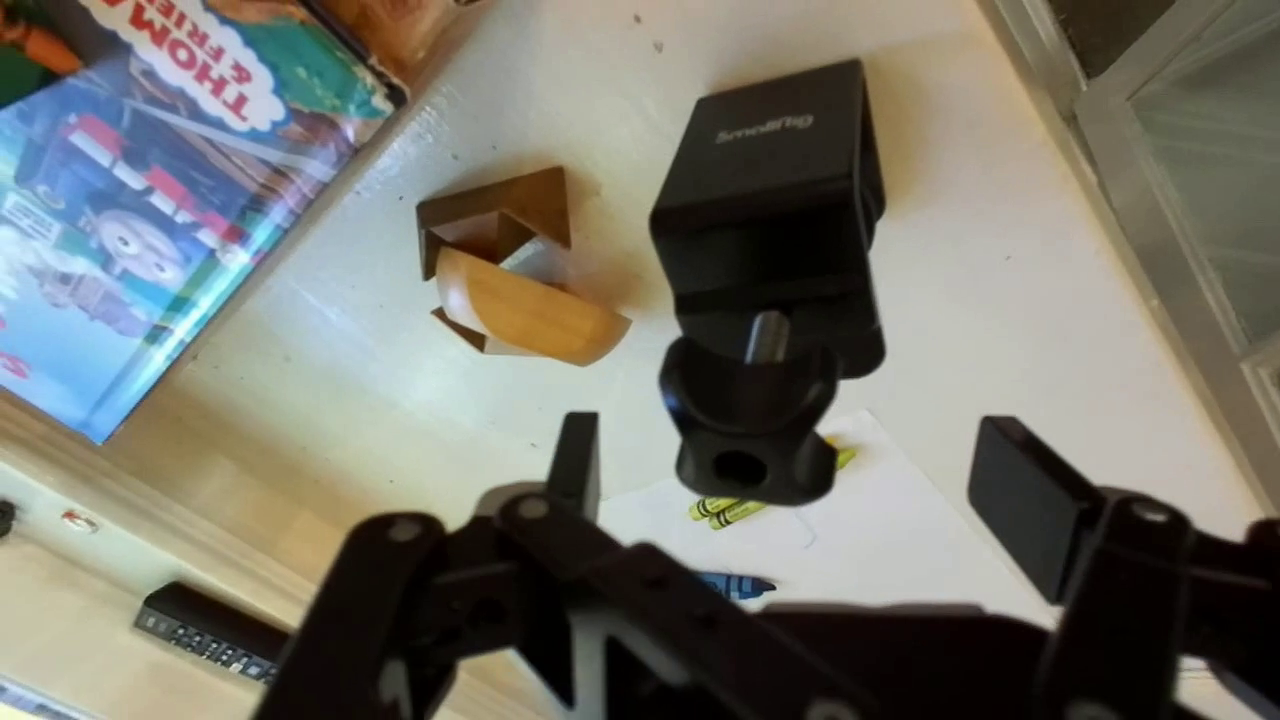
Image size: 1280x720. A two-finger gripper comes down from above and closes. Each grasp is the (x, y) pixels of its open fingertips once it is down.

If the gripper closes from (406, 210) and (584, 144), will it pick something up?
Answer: No

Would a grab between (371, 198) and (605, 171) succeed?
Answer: No

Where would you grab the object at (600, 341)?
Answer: [[435, 185], [621, 348]]

